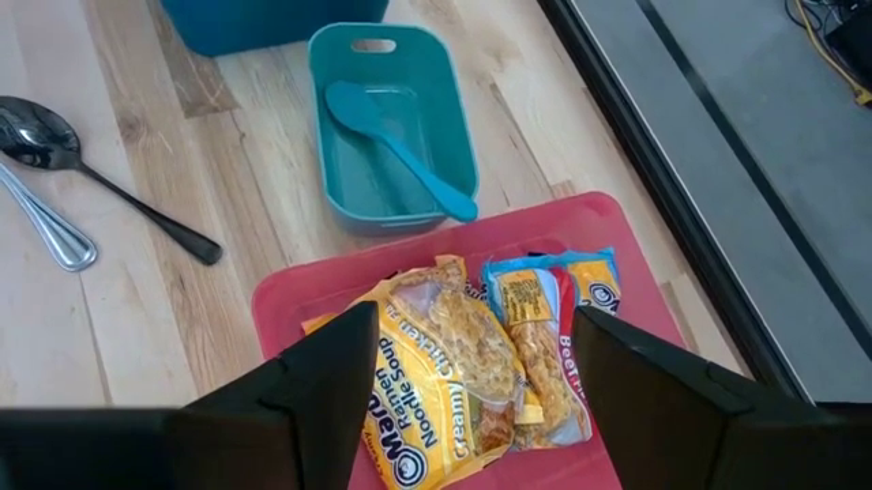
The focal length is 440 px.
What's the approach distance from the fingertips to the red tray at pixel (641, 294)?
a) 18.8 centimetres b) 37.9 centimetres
a)
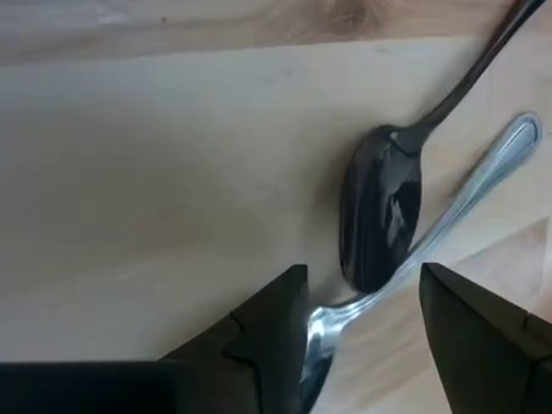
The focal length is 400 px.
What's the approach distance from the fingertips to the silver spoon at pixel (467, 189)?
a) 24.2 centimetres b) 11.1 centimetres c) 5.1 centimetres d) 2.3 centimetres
c)
